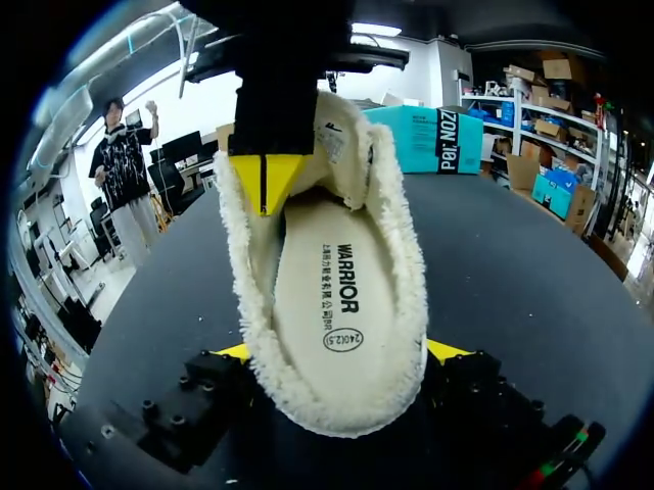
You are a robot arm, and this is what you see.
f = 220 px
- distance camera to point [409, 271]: 8.1 centimeters
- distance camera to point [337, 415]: 5.5 centimeters
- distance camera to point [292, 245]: 13.4 centimeters
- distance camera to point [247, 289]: 8.1 centimeters
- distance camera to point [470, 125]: 34.7 centimeters
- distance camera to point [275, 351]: 6.7 centimeters
